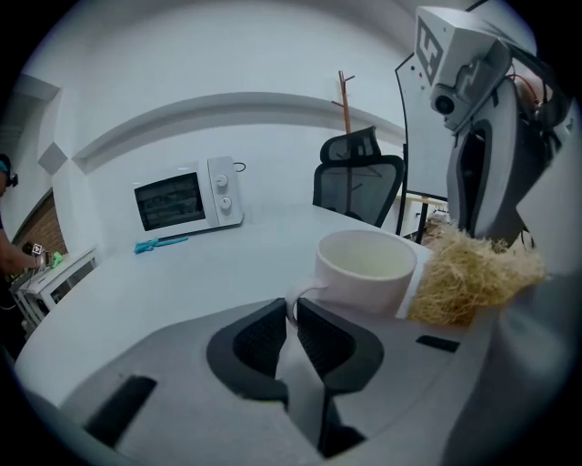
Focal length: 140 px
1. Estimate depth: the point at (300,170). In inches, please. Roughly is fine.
~37in
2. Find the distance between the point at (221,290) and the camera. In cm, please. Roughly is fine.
~20cm
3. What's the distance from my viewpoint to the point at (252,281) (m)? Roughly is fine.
~0.22m
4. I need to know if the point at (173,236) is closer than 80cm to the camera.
yes
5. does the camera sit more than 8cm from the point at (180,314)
yes
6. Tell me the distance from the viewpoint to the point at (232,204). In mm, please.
~456mm
